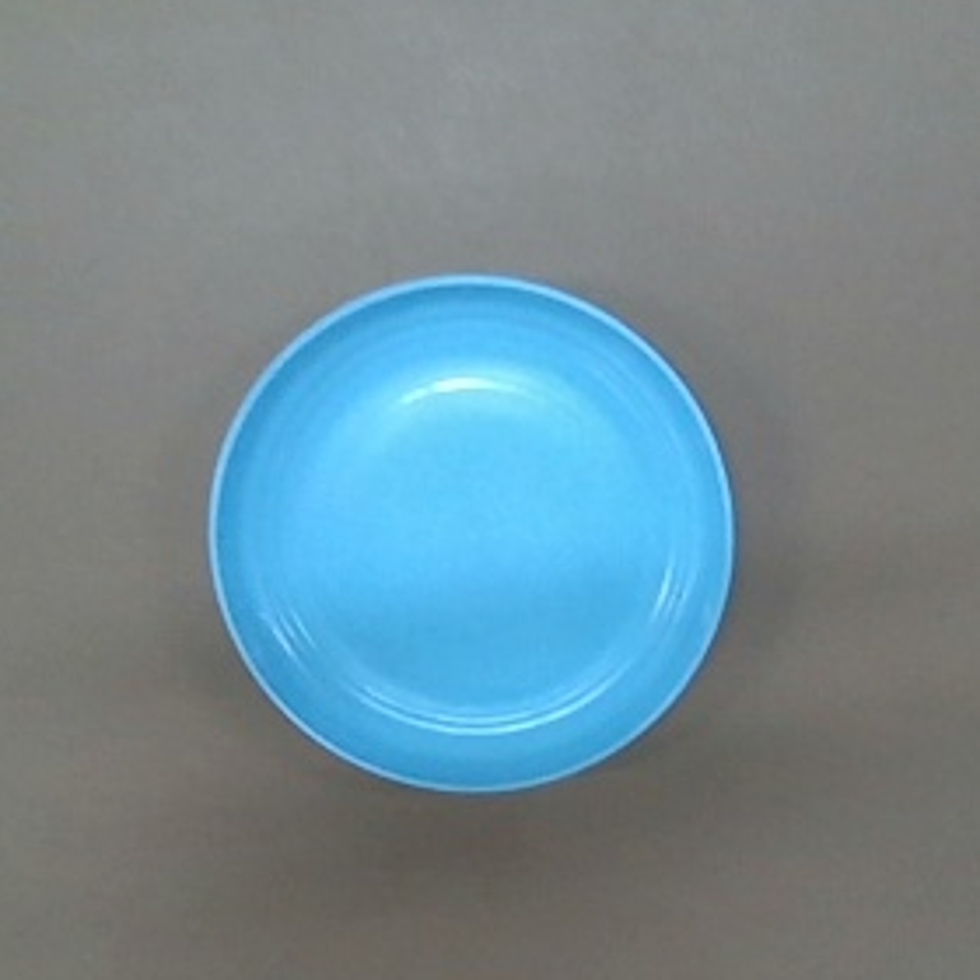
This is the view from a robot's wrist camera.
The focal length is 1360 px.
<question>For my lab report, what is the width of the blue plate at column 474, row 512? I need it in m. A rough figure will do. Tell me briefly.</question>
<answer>For the blue plate at column 474, row 512, the width is 0.20 m.</answer>
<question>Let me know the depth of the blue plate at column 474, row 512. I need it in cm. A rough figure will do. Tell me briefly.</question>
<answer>From the lens, the blue plate at column 474, row 512 is about 52 cm away.</answer>
